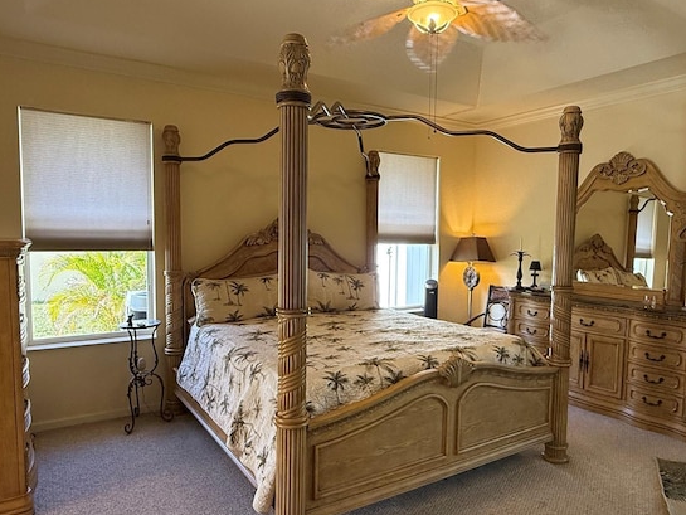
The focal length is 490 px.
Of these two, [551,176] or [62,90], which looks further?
[551,176]

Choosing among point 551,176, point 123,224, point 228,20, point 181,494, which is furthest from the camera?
point 551,176

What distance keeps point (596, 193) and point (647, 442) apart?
2117mm

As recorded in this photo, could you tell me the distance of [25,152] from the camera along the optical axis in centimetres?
339

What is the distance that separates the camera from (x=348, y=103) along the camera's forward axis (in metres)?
4.59

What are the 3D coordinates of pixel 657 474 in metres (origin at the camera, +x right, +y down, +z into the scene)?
(1.90, 1.31, 2.86)

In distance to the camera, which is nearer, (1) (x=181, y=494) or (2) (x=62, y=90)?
(1) (x=181, y=494)

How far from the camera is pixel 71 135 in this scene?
11.6 ft

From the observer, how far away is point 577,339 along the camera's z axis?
401 cm

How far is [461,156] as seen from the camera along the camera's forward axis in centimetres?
542

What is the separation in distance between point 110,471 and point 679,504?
3.20 metres

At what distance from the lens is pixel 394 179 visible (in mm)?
5017

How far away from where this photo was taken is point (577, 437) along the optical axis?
3400 millimetres

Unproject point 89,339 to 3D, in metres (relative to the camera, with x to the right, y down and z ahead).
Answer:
(-1.90, 0.62, 3.71)

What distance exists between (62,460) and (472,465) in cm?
250

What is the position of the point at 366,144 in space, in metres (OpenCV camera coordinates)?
(0.24, -1.11, 4.78)

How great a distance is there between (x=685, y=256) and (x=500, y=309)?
1.67 metres

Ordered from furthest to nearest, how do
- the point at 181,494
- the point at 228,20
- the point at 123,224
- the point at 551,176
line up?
the point at 551,176
the point at 123,224
the point at 228,20
the point at 181,494

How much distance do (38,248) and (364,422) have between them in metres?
2.66

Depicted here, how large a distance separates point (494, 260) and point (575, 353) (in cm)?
142

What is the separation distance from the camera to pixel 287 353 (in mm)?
1994

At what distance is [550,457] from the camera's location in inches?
119
